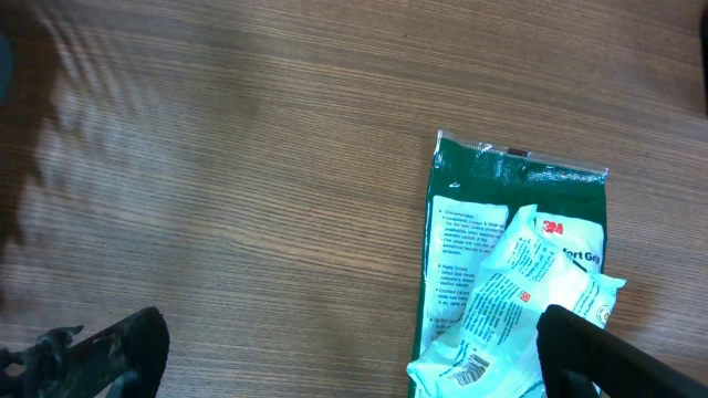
**Suppose you drive the end effector forward by 40 cm. Would you still come up short of the green packet?**
no

**State whether the green packet appears left or right of the gripper.**
Pretty sure it's right.

